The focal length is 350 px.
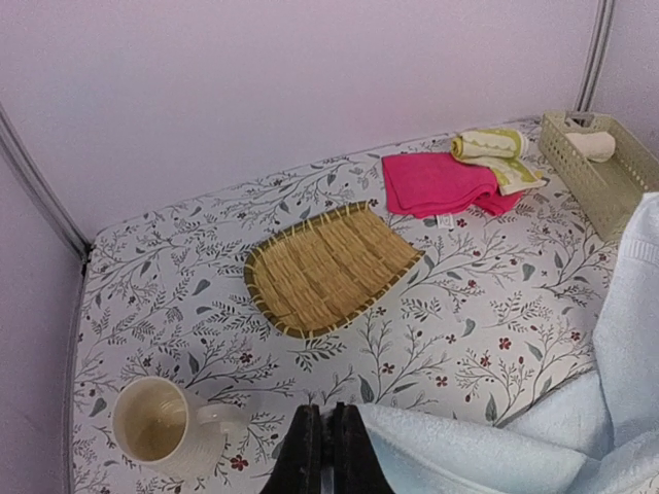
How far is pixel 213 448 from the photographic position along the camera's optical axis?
0.30m

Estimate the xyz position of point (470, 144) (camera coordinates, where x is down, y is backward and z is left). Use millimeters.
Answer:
(-158, -521, -233)

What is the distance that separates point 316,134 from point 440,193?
0.774ft

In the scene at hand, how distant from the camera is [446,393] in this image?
0.34 metres

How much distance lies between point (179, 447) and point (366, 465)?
26.8cm

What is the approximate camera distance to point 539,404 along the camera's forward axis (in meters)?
0.31

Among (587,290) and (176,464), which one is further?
(587,290)

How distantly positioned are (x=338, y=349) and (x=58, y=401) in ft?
1.42

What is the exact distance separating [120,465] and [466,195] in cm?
59.4

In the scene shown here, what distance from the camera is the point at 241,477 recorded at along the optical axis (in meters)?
0.30

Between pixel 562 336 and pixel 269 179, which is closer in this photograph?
pixel 562 336

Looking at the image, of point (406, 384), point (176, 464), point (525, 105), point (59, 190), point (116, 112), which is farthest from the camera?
point (525, 105)

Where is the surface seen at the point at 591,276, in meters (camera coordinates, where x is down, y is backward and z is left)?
(0.050, -0.410, -0.387)

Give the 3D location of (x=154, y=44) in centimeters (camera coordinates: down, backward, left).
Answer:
(-27.8, -40.1, 24.1)

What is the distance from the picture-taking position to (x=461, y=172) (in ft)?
1.73

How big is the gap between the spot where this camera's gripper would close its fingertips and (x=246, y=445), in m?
0.30

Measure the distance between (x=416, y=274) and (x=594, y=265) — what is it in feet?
0.94

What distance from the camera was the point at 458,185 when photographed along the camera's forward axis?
1.684 ft

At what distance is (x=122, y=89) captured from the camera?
42.7 cm

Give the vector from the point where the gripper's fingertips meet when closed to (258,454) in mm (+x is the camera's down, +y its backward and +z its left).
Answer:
(171, -225, 71)

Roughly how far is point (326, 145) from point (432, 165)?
0.627ft

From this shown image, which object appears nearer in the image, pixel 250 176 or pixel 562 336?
pixel 562 336

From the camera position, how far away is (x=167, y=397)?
0.32 metres

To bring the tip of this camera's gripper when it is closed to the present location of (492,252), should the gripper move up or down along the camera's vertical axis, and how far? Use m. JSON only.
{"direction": "up", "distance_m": 0.037}

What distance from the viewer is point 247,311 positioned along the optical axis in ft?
1.44

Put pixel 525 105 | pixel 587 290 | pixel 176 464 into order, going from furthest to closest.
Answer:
1. pixel 525 105
2. pixel 587 290
3. pixel 176 464

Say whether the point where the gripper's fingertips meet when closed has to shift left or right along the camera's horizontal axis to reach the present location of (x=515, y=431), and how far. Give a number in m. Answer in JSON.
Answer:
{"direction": "right", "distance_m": 0.196}
